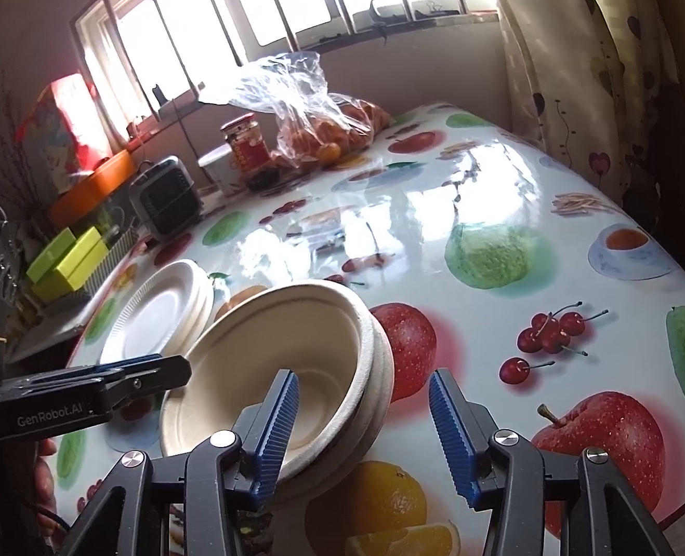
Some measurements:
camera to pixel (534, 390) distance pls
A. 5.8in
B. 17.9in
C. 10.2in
A. 5.8in
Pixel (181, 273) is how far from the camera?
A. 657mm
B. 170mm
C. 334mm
C. 334mm
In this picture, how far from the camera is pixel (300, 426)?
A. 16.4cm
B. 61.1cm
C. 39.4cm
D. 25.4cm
A. 16.4cm
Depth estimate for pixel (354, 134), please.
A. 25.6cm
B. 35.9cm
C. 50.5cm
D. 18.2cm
C. 50.5cm
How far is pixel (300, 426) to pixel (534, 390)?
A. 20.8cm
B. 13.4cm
B. 13.4cm
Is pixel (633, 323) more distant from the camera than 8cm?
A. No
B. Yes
B. Yes
